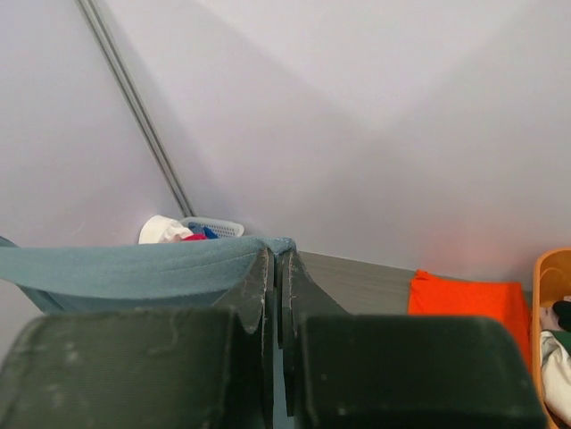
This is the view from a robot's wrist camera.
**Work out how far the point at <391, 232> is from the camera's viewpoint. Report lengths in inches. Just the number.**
33.5

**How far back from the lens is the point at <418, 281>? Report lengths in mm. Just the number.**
838

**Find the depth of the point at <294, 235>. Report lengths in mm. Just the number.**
1016

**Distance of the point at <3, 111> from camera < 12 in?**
no

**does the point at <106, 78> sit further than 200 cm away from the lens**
no

